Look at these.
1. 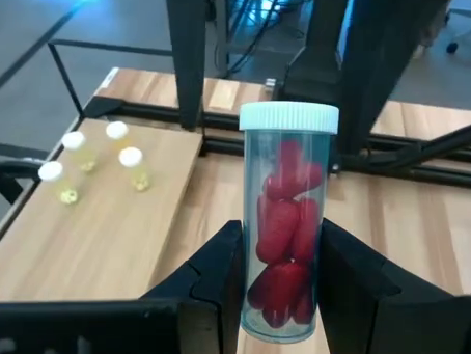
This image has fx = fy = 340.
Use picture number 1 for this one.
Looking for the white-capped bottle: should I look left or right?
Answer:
left
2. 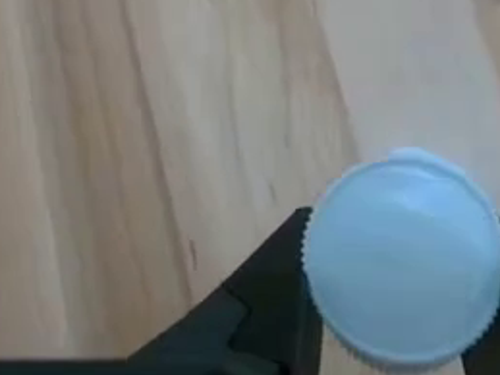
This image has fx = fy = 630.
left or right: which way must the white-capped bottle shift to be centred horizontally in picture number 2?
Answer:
left
